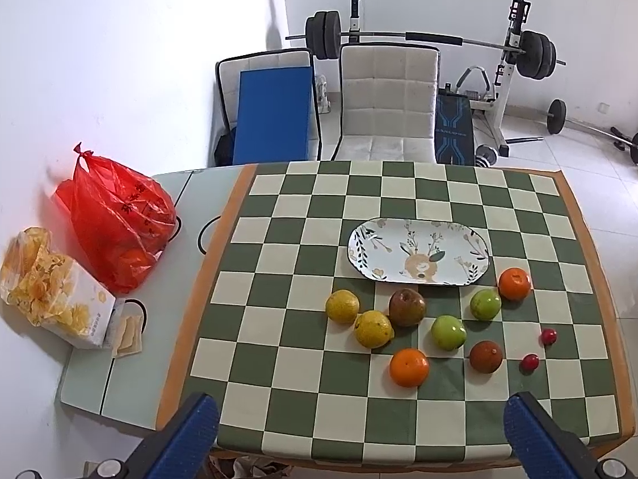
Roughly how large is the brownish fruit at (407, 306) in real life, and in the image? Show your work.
Physical size ≈ 6.2 cm
Opposite edges: (407, 288), (407, 326)
Size in pixels = 326 - 288 = 38 px
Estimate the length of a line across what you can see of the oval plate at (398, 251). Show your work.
Physical size ≈ 27.4 cm
Opposite edges: (348, 247), (489, 256)
Size in pixels = √((489 - 348)² + (256 - 247)²) = 141 px
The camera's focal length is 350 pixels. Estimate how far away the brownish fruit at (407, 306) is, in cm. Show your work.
Distance from the camera = focal length × physical size / size in pixels = 350 × 6.2 / 38 = 57.1 cm
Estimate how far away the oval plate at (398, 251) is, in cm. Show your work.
Distance from the camera = focal length × physical size / size in pixels = 350 × 27.4 / 141 = 68.0 cm
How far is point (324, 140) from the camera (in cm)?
151.3
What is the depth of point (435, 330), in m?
0.550
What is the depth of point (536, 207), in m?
0.746
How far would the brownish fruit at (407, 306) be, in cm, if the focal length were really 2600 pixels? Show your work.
Distance from the camera = focal length × physical size / size in pixels = 2600 × 6.2 / 38 = 424.2 cm
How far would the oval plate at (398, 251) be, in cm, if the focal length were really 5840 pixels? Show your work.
Distance from the camera = focal length × physical size / size in pixels = 5840 × 27.4 / 141 = 1134.9 cm
